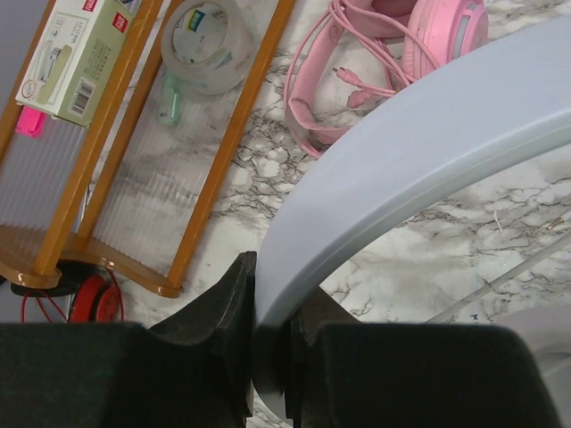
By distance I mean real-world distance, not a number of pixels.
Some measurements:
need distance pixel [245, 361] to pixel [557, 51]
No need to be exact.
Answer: 4 inches
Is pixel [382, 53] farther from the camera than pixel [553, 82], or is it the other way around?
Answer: pixel [382, 53]
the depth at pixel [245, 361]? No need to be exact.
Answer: 4 inches
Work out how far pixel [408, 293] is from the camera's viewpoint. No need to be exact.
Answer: 14 inches
